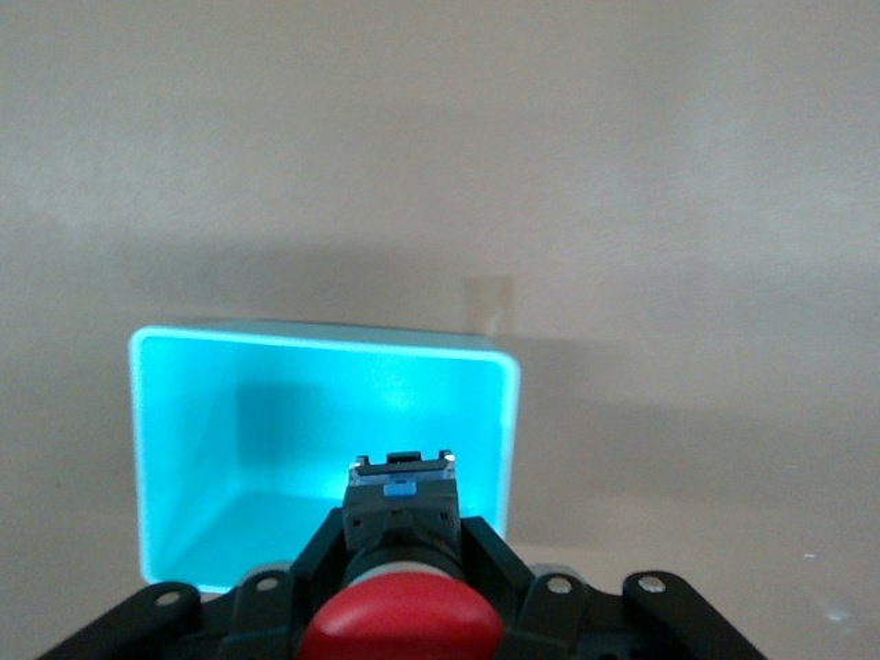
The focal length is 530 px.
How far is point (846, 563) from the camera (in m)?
0.272
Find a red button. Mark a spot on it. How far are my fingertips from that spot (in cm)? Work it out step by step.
Where the fingertips would meet: at (410, 537), depth ≈ 16.4 cm
Red button: at (400, 626), depth ≈ 9.7 cm
Forward = object depth - fingertip depth = 9.7 - 16.4 = -6.7 cm
Right of the fingertips ≈ 0.2 cm
Down from the fingertips ≈ -0.9 cm
Distance = sqrt(forward^2 + right^2 + down^2) = sqrt((-6.7)^2 + 0.2^2 + (-0.9)^2) = 6.8 cm
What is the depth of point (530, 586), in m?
0.111
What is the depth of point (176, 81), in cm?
24.4
